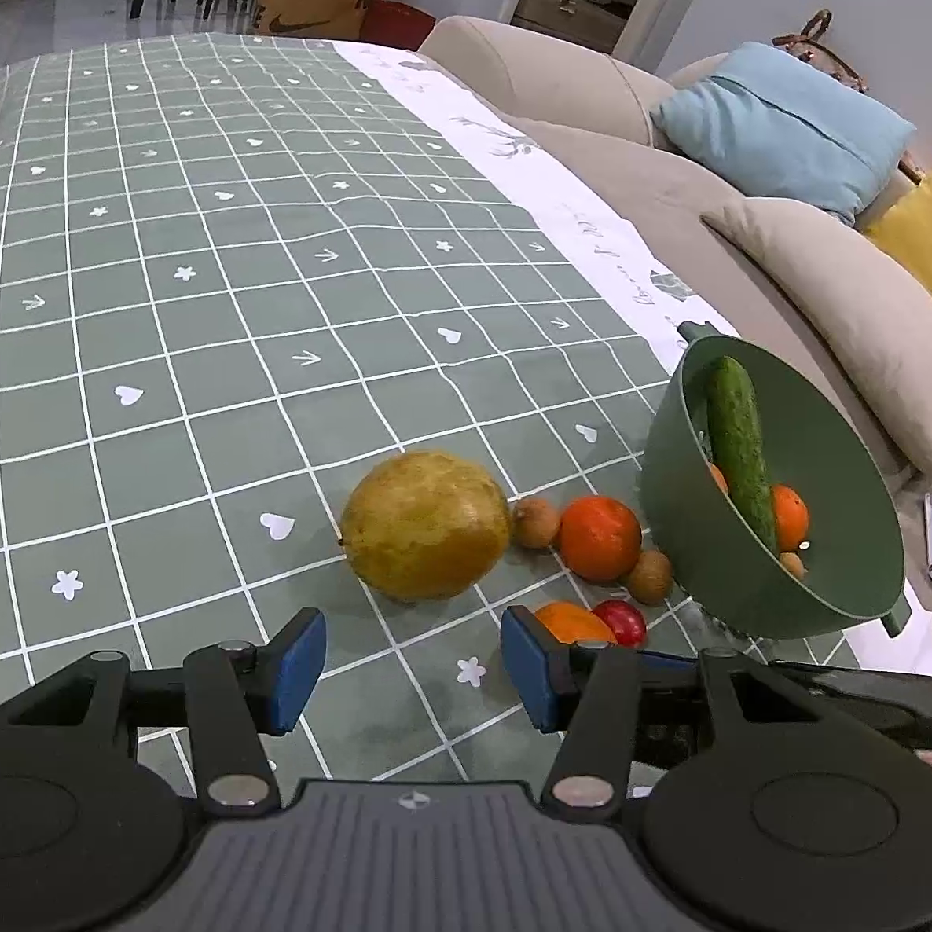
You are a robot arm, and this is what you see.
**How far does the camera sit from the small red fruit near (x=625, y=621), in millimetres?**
approximately 253 millimetres

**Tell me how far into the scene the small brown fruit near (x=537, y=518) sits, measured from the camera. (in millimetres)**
approximately 277 millimetres

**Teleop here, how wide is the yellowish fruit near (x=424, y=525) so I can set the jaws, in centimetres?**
approximately 6.3 centimetres

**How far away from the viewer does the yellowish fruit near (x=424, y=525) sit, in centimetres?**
approximately 21.6 centimetres

